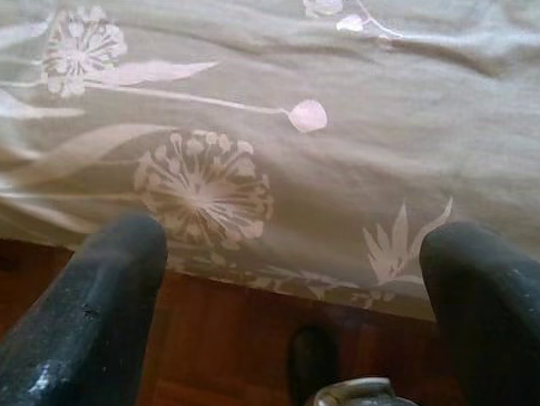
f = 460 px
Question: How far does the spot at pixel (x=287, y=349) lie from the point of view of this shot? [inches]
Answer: 26.5

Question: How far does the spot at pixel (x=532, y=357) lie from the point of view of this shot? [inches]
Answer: 2.5

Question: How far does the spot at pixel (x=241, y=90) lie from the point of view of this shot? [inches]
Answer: 10.8

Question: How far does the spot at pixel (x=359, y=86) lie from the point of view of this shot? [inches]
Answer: 10.7

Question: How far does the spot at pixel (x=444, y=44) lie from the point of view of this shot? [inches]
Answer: 10.8

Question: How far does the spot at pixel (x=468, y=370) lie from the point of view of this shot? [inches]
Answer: 3.3

